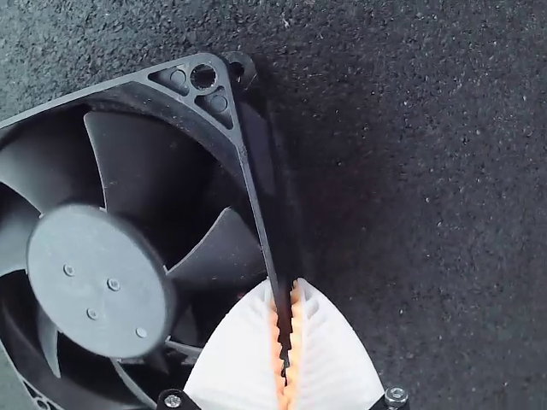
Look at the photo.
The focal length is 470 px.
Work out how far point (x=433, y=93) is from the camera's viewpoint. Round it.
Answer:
Point (x=433, y=93) sits about 12 cm away.
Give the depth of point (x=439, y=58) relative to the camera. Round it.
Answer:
11 cm, roughly.
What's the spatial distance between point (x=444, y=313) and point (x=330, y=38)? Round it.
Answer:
It comes to 9 cm.
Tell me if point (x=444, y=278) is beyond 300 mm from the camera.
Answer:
nope
